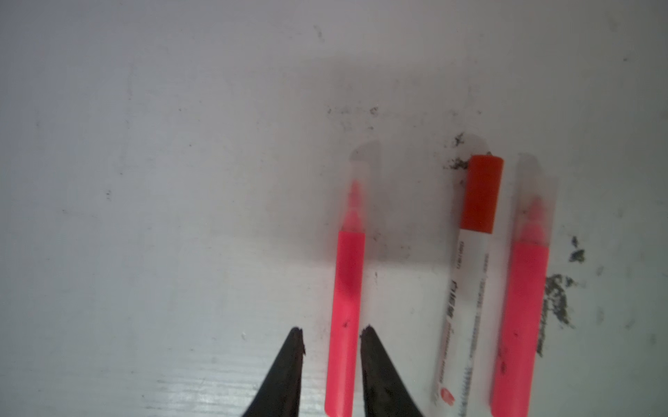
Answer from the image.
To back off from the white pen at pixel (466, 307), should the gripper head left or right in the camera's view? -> Left
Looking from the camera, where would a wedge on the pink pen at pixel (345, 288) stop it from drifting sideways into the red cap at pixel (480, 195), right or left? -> Right
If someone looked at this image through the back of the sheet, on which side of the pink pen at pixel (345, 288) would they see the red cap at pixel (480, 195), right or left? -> Left
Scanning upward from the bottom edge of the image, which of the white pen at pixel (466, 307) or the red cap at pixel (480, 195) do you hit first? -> The white pen
